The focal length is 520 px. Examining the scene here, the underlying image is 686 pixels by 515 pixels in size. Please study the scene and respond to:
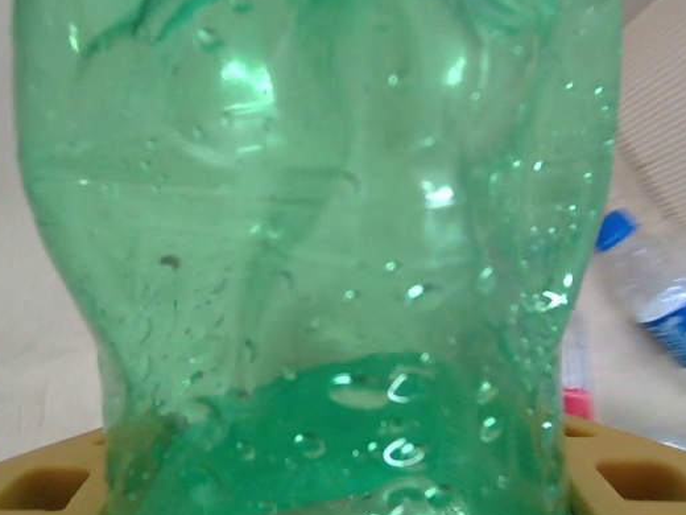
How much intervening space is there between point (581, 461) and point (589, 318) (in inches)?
13.14

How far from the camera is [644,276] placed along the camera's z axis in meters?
0.359

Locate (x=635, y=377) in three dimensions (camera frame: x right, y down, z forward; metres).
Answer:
(0.209, 0.085, 0.371)

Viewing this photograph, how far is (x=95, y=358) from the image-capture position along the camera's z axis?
261 mm

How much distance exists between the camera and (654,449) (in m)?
0.073

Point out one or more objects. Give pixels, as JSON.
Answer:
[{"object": "green bottle", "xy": [314, 234]}]

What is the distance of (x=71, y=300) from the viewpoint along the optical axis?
26.3cm

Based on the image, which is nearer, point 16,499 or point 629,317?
point 16,499

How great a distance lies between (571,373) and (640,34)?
277 millimetres

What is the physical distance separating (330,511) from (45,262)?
0.889 feet

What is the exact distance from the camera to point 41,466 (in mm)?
71

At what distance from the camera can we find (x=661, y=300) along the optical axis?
13.76 inches

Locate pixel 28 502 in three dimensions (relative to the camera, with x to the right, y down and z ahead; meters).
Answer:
(-0.044, 0.034, 0.071)

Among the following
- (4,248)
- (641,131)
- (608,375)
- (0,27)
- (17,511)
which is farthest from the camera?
(641,131)

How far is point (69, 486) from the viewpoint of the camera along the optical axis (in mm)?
72

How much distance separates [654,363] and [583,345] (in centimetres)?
12.9

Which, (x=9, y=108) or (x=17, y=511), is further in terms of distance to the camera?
(x=9, y=108)

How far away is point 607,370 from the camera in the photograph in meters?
0.365
